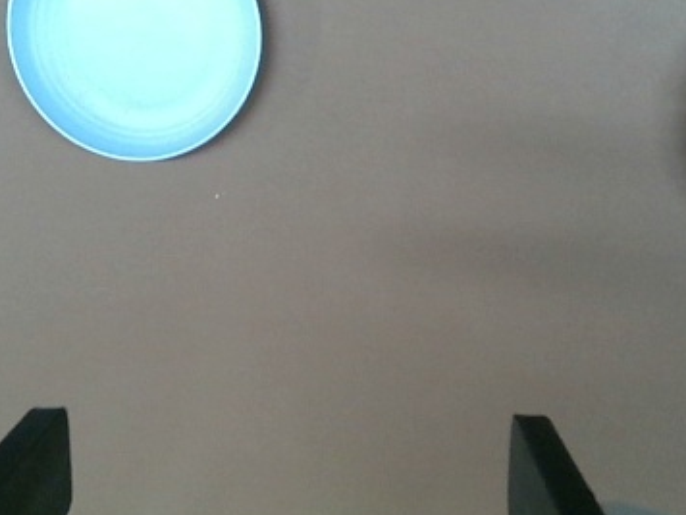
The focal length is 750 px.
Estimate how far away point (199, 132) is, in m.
0.60
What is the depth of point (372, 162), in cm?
62.1
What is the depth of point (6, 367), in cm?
66.3
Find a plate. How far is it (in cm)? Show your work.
Location: (131, 12)
Edges: (8, 29), (261, 29)
Size in the image = 261 - 8 = 253 px
Real size ≈ 19.9 cm
Distance from the camera = focal length × real size / size in the image = 750 × 19.9 / 253 = 59.0 cm
